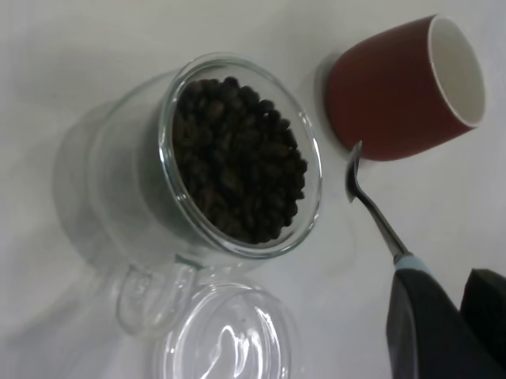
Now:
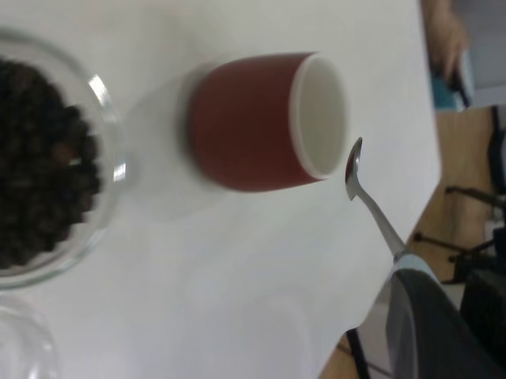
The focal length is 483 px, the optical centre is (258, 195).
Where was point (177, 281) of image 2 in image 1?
[352, 252]
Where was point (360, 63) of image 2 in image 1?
[457, 18]
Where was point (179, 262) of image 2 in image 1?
[349, 235]
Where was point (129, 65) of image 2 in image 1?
[273, 72]
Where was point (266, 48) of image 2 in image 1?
[372, 27]
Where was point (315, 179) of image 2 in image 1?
[467, 129]
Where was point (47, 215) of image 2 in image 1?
[279, 197]
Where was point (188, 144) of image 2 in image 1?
[332, 130]
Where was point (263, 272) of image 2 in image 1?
[420, 234]
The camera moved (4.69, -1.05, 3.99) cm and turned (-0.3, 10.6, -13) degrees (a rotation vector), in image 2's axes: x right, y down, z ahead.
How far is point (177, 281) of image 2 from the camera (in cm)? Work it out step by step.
Same point in image 1: (352, 252)
Lens distortion: small
With the camera's turn undone = (352, 252) rotated by (0.3, -10.6, 13) degrees = (248, 258)
Parallax in x = 248 - 177 = 71 px
Pixels from centre = 248 - 258 = -10 px
Depth = (focal length * move right - pixels from centre * move ahead) / parallax = (483 * 4.69 - (-10) * 3.99) / 71 = (2265.27 - (-39.9)) / 71 = 2305.17 / 71 = 32.5 cm
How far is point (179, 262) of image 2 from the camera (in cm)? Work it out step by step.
Same point in image 1: (349, 235)
Lens distortion: small
With the camera's turn undone = (349, 235) rotated by (0.3, -10.6, 13) degrees = (249, 241)
Parallax in x = 249 - 179 = 70 px
Pixels from centre = 249 - 258 = -9 px
Depth = (focal length * move right - pixels from centre * move ahead) / parallax = (483 * 4.69 - (-9) * 3.99) / 70 = (2265.27 - (-35.91)) / 70 = 2301.18 / 70 = 32.9 cm
